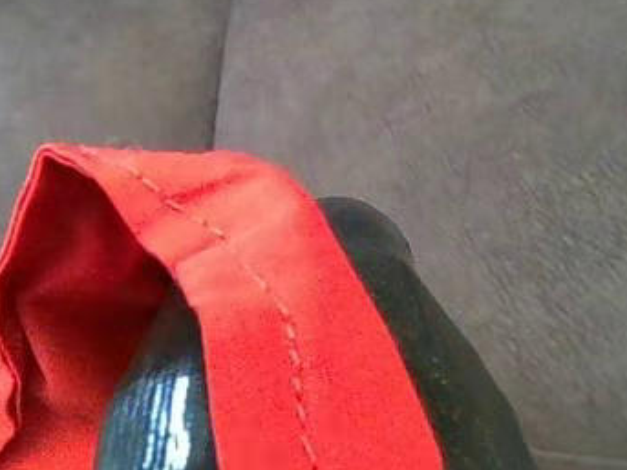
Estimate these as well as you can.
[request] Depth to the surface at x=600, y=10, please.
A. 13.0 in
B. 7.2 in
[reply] A
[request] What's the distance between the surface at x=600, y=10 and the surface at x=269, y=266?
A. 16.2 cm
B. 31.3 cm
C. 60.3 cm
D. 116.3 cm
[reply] B
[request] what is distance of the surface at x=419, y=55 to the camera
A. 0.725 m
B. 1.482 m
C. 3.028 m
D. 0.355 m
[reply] D
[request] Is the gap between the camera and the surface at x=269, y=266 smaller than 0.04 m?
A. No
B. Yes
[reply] A
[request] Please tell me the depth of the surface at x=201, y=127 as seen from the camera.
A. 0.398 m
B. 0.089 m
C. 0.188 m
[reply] A
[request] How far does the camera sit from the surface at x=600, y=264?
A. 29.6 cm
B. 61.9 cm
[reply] A
